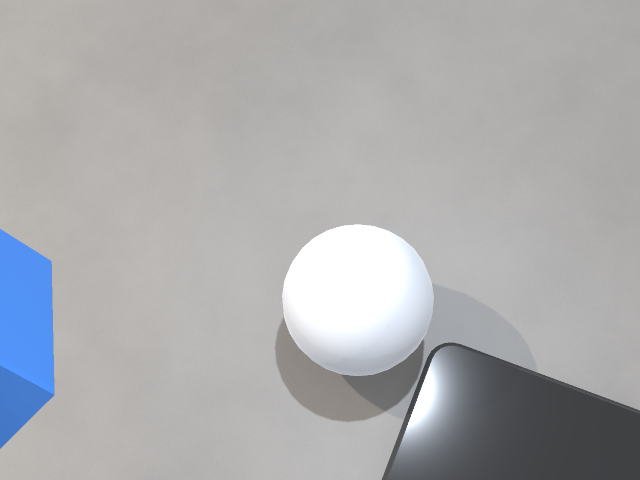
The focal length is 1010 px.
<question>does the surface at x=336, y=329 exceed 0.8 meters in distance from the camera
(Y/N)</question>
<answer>N</answer>
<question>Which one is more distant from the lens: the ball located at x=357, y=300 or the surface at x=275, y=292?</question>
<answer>The surface at x=275, y=292</answer>
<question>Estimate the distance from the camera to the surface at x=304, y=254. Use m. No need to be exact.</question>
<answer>0.37 meters</answer>
